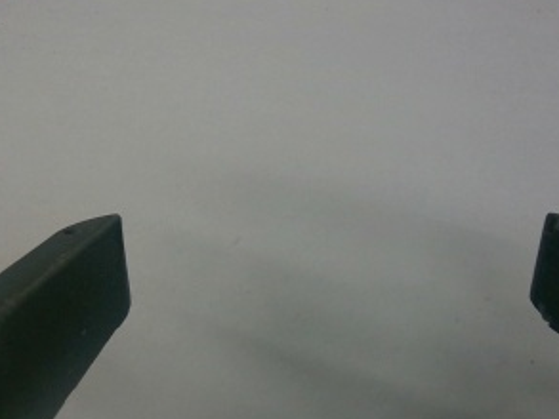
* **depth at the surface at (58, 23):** 9.3in
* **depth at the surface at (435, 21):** 7.5in
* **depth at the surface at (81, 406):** 4.7in
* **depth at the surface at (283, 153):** 6.3in
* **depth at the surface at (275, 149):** 6.4in
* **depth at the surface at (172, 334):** 5.0in
